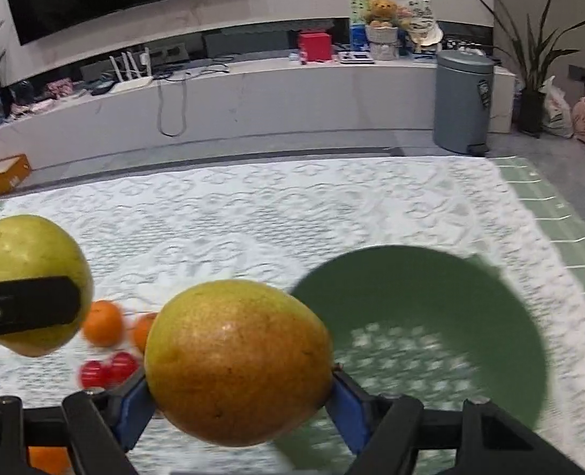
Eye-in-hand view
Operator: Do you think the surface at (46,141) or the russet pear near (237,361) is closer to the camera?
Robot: The russet pear near (237,361)
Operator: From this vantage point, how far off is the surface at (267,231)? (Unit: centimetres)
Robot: 49.1 centimetres
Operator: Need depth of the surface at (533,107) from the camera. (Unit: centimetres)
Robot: 167.3 centimetres
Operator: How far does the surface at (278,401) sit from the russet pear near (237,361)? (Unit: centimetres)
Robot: 1.7 centimetres
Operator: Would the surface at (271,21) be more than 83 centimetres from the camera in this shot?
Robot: Yes
